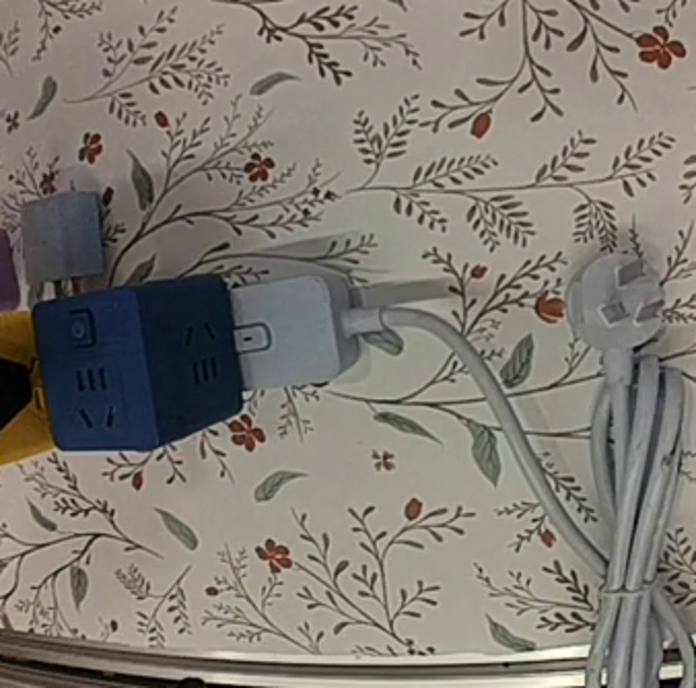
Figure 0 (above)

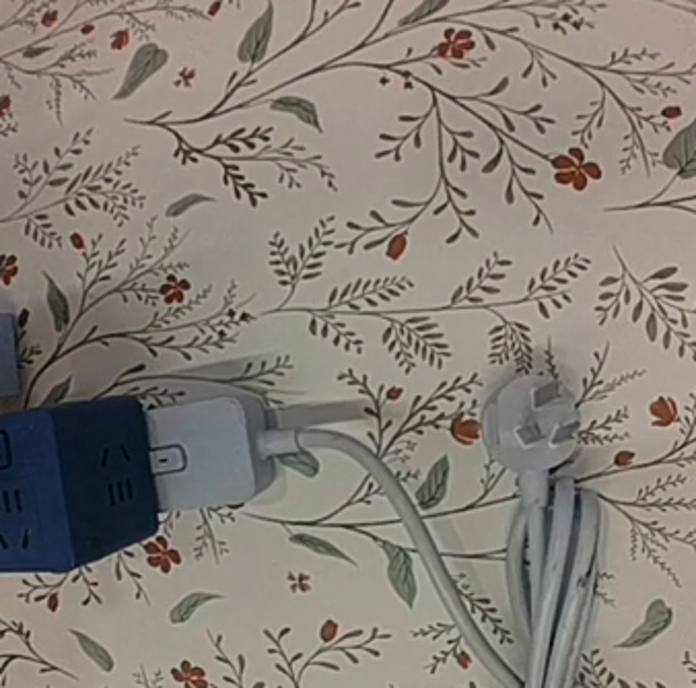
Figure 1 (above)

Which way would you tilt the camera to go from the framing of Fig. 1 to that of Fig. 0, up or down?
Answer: down
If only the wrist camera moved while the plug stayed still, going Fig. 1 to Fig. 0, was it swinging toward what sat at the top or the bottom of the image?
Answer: the bottom
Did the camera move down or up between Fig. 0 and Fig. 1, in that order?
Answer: up
